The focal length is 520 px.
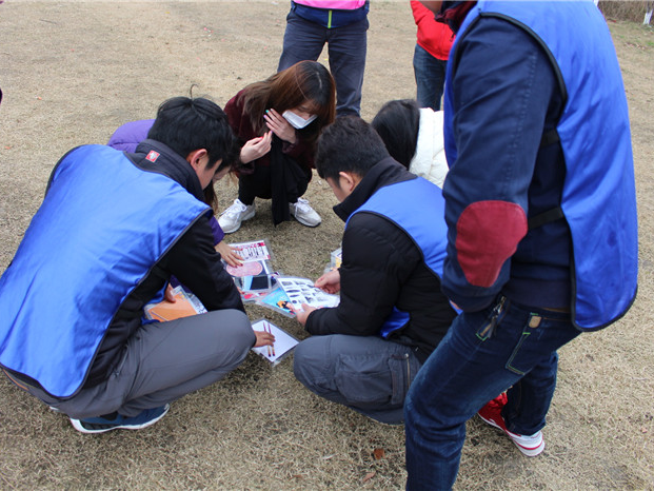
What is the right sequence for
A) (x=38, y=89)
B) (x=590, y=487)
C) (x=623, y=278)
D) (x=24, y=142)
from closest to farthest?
(x=623, y=278) < (x=590, y=487) < (x=24, y=142) < (x=38, y=89)

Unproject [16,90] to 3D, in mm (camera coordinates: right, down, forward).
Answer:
(-2611, -1305, 4343)

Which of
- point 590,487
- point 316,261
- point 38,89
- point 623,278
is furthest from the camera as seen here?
point 38,89

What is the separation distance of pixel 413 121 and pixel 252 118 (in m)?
0.92

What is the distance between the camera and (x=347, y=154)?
195cm

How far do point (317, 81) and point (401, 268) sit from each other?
4.30 ft

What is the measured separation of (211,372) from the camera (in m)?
1.90

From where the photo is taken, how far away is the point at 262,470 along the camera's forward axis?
1805 mm

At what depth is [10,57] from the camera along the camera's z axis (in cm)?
496

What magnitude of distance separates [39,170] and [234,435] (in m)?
2.40

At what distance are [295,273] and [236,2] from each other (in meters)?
6.42

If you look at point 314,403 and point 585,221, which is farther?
point 314,403

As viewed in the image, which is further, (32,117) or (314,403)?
(32,117)

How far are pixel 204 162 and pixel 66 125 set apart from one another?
2.52 m

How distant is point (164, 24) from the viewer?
21.1ft

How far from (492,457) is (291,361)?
88 cm

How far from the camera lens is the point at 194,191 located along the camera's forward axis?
1.89 m

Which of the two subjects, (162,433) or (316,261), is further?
(316,261)

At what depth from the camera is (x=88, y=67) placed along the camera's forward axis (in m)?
4.94

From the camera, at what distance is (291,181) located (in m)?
3.01

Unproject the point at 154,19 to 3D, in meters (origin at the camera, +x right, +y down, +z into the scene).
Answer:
(-2.19, -2.86, 6.58)

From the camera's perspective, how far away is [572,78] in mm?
1041

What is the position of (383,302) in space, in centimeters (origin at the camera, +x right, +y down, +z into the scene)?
(20, 20, 182)
